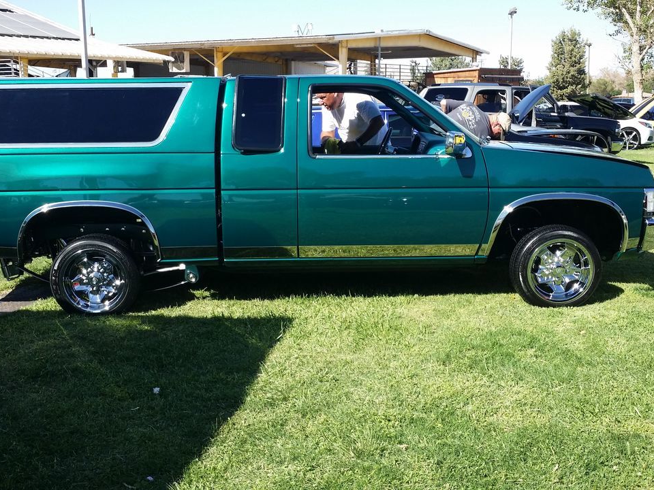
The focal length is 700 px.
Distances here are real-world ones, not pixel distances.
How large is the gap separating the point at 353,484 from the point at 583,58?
210ft

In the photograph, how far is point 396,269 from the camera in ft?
19.1

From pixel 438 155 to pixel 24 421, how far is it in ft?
11.4

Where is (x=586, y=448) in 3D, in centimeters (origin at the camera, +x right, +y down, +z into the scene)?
(131, 103, 356)

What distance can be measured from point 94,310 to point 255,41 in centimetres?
2150

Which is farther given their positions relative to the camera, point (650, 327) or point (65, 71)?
point (65, 71)

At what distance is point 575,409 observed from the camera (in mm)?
3970

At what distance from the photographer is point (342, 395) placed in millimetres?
4151

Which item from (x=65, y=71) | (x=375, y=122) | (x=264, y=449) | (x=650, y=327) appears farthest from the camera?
(x=65, y=71)

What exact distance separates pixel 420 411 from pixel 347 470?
29.0 inches

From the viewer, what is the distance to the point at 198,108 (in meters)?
5.40

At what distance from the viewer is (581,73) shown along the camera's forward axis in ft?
199

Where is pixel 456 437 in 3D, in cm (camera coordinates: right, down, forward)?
(67, 100, 366)

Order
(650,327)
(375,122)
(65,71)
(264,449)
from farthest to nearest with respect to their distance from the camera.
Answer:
1. (65,71)
2. (375,122)
3. (650,327)
4. (264,449)

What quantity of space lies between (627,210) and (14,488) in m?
4.81

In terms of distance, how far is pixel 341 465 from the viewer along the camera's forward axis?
3407mm

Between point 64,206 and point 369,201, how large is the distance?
2.31m

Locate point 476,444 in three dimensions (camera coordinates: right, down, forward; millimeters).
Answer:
(760, 1017, 3578)

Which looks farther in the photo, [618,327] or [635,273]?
[635,273]

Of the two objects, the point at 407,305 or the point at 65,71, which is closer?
the point at 407,305

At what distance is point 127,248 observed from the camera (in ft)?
18.2

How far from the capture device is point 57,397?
4111 mm

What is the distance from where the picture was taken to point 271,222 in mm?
5422
